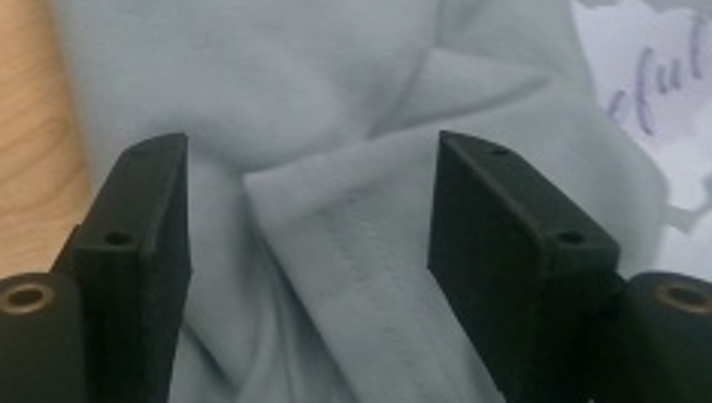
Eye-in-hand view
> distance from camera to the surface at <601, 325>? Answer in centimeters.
Approx. 7.8 cm
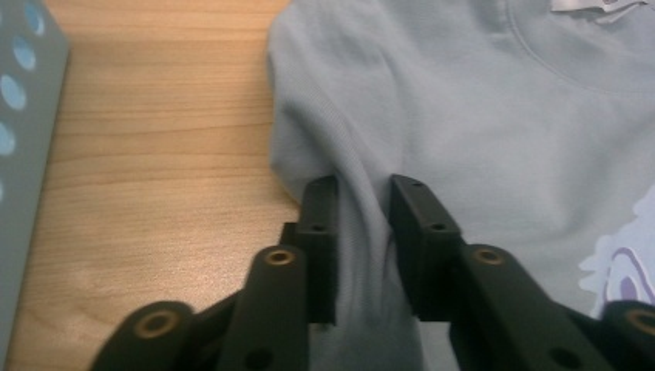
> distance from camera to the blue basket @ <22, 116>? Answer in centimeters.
Approx. 9.8 cm
